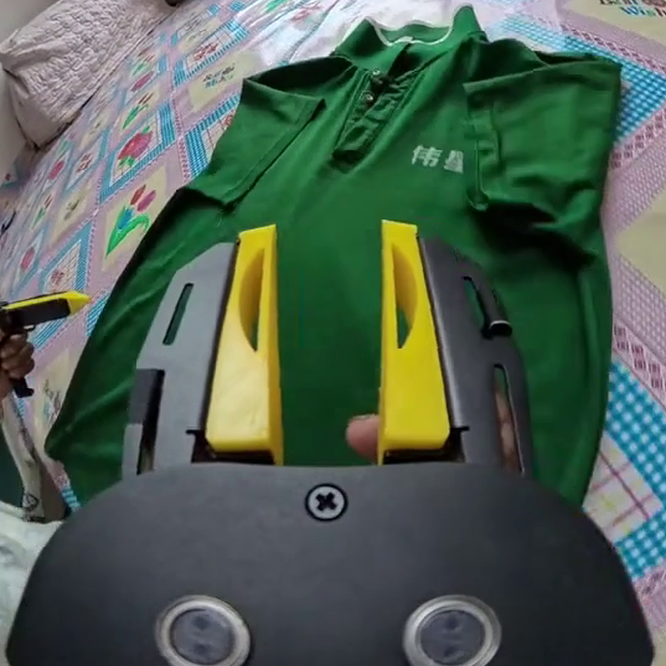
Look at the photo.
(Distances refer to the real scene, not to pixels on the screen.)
The spot at pixel (294, 409) and the spot at pixel (306, 423): distance?
17mm

how far away is the spot at pixel (587, 78) from the camera in this shot
206mm

What's the camera's distance to the spot at pixel (306, 423)?
267mm

Let me know the depth of the spot at pixel (559, 6).
252mm

Verify: the spot at pixel (122, 45) has smaller depth from the camera than the spot at pixel (294, 409). True or false?
false

How far does the spot at pixel (603, 159) lie from the point of view of this shot?
199mm

Find the depth of the spot at pixel (458, 211).
261mm

I need the actual distance from the spot at pixel (458, 211) to the spot at pixel (559, 6), not the on-screen one.
361mm

